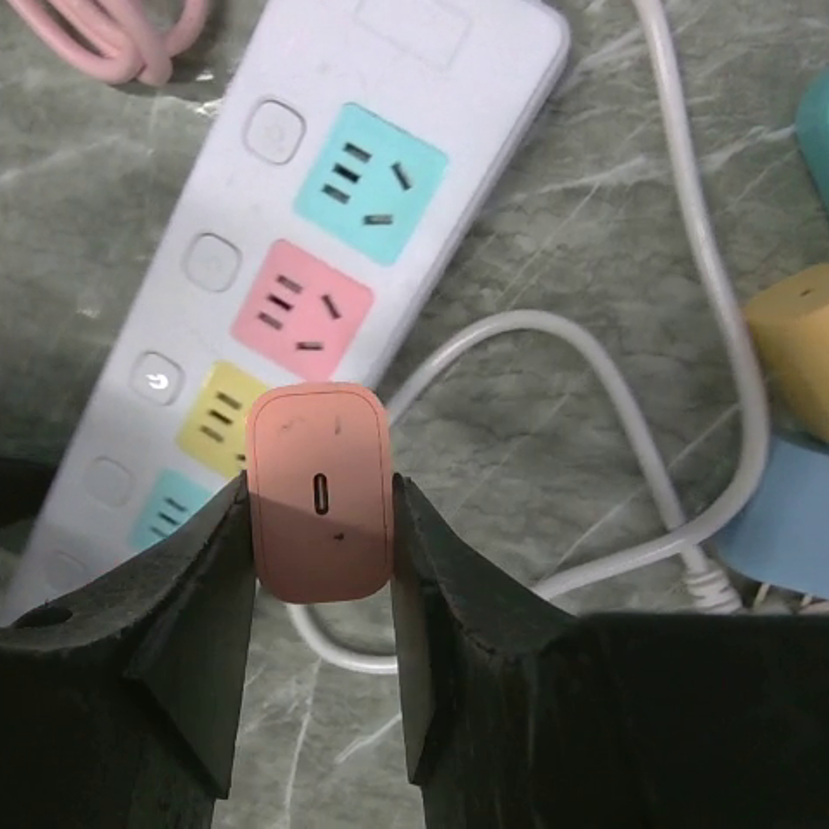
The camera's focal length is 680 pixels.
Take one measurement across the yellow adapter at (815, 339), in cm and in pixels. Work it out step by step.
Real span: about 4.8 cm
Endpoints: (815, 266), (815, 436)
Span in the image = 436 - 266 = 170 px
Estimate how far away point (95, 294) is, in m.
0.246
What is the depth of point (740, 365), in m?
0.203
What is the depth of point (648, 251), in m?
0.208
